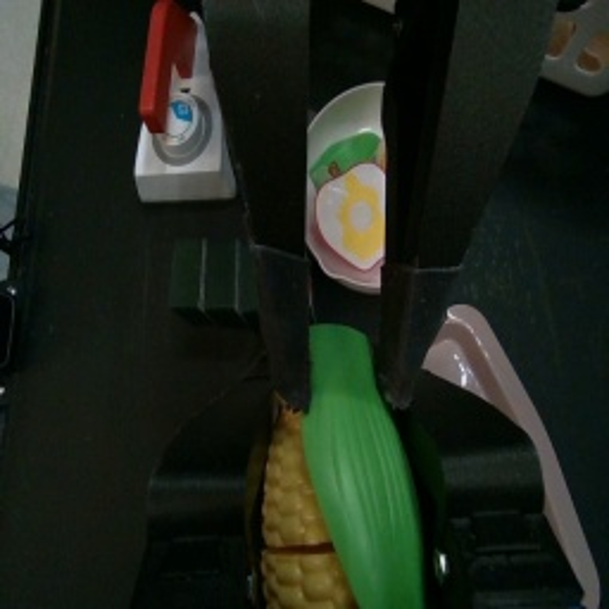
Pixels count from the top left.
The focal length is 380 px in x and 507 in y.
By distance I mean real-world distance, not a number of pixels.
[request] The point at (591, 227) to the point at (53, 448), how far?
[reply] 40.7 cm.
[request] For this photo, is the point at (15, 86) or the point at (591, 227) closer to the camera?
[reply] The point at (591, 227).
[request] What's the length of the vector from the corn near (331, 488) to the point at (500, 305)?
[reply] 22.5 cm.
